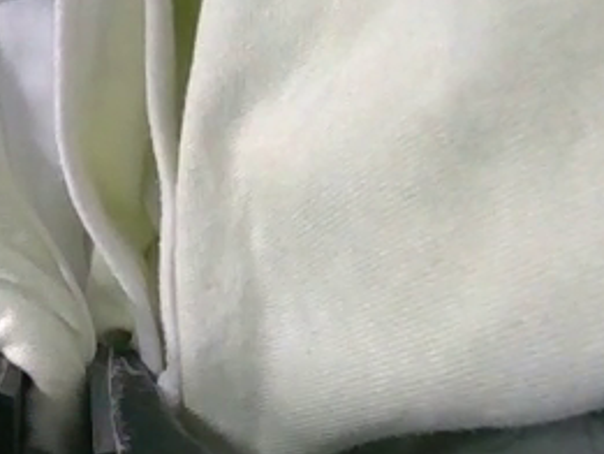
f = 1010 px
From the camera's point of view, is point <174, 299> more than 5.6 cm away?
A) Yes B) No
A)
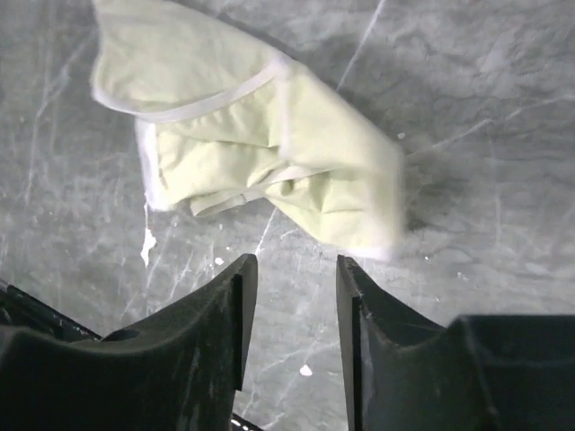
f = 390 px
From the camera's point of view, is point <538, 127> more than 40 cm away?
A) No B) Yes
A)
